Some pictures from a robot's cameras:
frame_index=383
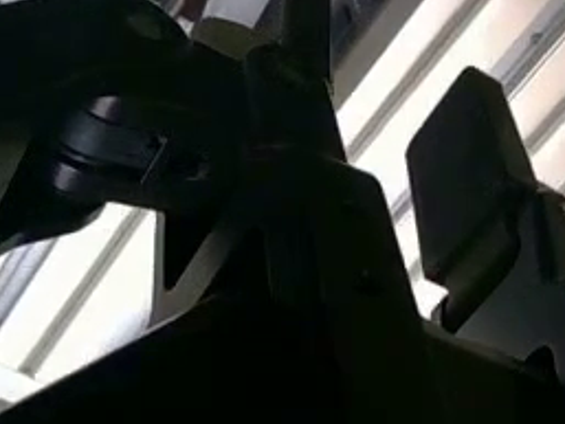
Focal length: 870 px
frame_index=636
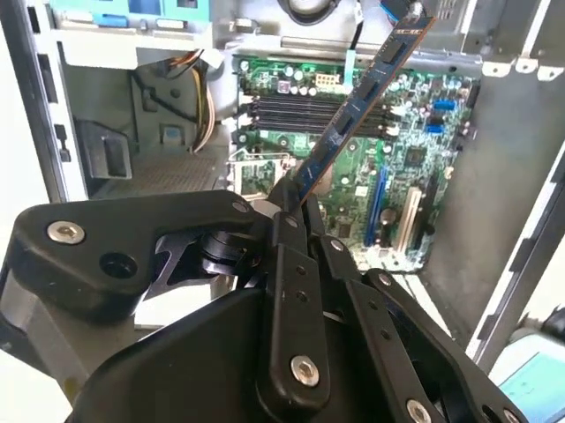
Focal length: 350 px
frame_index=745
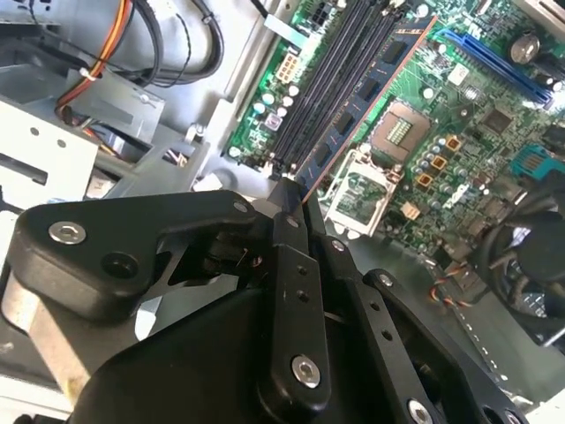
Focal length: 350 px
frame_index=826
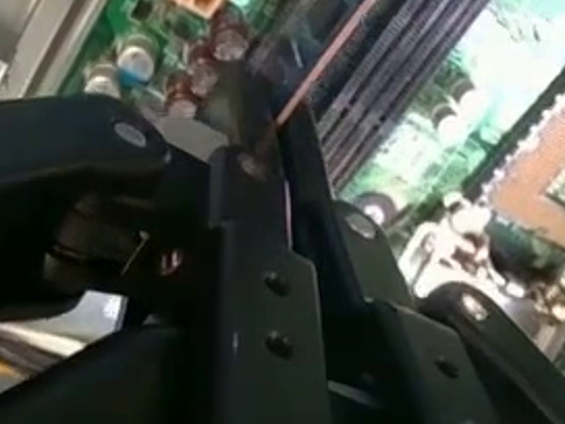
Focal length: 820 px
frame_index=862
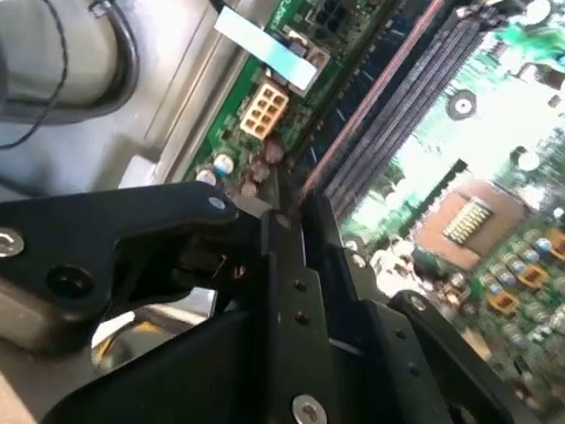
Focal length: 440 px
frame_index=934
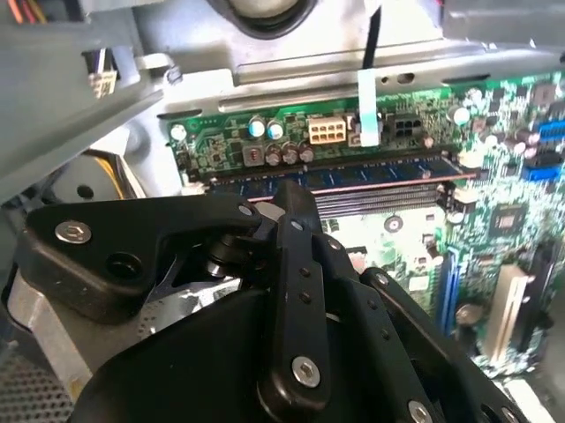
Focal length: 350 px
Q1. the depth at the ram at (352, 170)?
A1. Around 183 mm

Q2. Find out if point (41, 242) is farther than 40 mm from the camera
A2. Yes

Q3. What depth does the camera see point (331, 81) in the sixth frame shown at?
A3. Around 188 mm

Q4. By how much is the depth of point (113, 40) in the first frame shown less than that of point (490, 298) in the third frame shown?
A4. 180 mm

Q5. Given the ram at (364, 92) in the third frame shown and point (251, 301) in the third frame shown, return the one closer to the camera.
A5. Point (251, 301) in the third frame shown

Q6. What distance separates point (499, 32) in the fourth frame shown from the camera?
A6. Around 180 mm

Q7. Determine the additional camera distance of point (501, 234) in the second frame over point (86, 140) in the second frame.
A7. Around 90 mm

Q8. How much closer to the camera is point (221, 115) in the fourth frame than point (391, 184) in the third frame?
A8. 158 mm

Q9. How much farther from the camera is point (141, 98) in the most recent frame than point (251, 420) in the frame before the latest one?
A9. 96 mm

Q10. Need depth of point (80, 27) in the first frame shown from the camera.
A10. Around 101 mm

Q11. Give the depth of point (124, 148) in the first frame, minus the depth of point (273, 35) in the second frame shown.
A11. -232 mm

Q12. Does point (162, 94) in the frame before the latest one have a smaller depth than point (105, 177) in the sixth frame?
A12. Yes

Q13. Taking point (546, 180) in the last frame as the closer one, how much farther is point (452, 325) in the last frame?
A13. Around 51 mm

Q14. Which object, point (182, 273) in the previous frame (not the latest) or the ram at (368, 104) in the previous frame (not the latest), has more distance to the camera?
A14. The ram at (368, 104) in the previous frame (not the latest)

